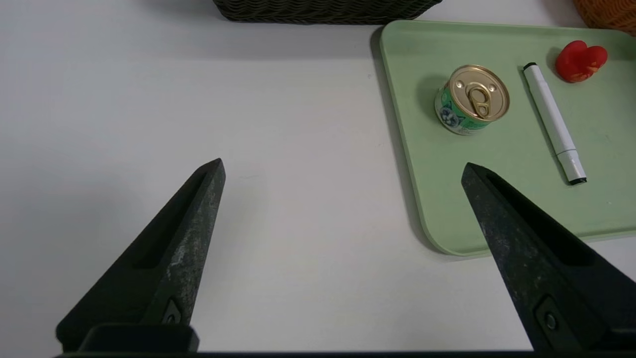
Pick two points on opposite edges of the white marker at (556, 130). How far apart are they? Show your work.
Real size ≈ 14.8 cm
Opposite edges: (529, 65), (579, 183)
Size in pixels = √((579 − 529)² + (183 − 65)²) = 128 px
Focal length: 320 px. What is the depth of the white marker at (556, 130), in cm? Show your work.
Depth = focal length × real size / size in pixels = 320 × 14.8 / 128 = 37.0 cm
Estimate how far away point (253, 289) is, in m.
0.251
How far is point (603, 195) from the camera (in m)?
0.345
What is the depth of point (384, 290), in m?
0.270
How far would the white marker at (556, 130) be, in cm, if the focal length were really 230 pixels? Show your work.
Depth = focal length × real size / size in pixels = 230 × 14.8 / 128 = 26.6 cm
